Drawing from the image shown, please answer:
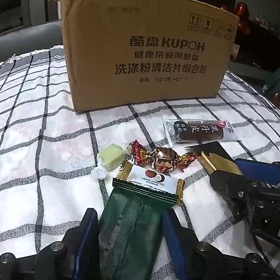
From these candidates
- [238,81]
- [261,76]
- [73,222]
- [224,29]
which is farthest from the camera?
[261,76]

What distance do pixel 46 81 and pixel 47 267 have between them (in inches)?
12.83

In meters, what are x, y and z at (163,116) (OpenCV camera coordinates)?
(0.031, -0.031, 0.227)

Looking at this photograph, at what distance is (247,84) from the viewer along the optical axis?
0.38 m

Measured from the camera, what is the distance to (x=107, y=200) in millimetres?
133

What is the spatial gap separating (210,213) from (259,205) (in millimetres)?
61

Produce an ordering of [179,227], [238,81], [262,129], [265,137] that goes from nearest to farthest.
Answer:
[179,227] < [265,137] < [262,129] < [238,81]

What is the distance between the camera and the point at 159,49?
19.2cm

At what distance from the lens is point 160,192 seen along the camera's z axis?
13.3 centimetres

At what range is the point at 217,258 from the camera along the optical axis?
6.1 cm

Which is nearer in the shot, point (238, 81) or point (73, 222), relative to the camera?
point (73, 222)

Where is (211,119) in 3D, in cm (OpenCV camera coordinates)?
(10.1, -3.1, 23.7)

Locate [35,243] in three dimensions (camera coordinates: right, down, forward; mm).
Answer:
(-76, 73, 97)

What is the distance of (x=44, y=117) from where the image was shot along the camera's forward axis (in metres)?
0.21

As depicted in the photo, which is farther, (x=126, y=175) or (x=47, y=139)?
(x=47, y=139)

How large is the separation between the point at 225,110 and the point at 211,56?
3.51 inches

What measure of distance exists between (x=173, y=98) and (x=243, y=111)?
13.2 cm

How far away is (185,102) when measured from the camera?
26.2 cm

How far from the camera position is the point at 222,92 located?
0.31 m

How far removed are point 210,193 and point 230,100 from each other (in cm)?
21.8

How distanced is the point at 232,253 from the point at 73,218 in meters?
0.13

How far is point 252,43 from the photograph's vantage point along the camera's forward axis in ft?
7.13

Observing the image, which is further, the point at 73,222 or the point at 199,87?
the point at 199,87
